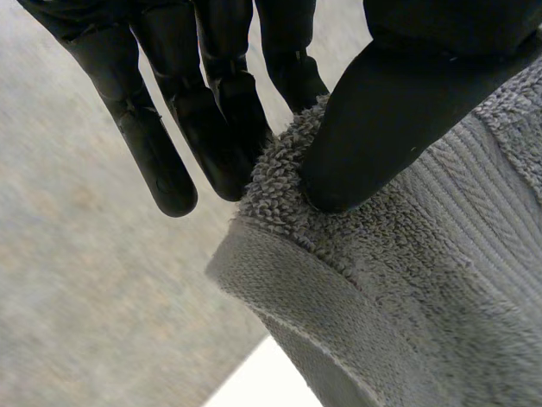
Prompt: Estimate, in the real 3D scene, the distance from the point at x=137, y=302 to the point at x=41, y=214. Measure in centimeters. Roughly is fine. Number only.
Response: 21

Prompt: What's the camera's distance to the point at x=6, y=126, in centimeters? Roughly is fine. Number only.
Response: 55

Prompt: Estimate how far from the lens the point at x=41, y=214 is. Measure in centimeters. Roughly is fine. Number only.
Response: 55

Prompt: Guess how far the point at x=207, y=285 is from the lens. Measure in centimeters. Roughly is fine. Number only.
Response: 62

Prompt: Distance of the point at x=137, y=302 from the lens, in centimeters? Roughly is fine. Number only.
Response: 58

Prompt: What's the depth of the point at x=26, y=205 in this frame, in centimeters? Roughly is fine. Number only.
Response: 55

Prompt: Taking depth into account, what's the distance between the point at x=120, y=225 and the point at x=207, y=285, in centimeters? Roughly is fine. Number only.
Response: 19

